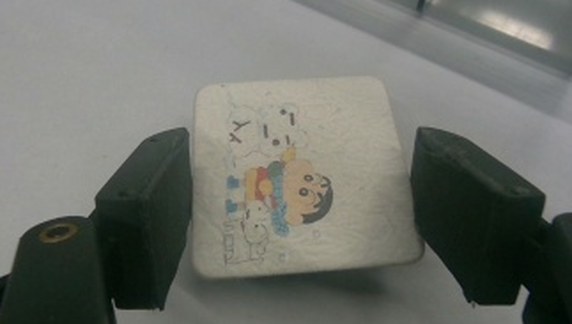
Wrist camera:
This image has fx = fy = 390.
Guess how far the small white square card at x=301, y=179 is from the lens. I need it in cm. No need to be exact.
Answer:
9
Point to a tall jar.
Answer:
Not found
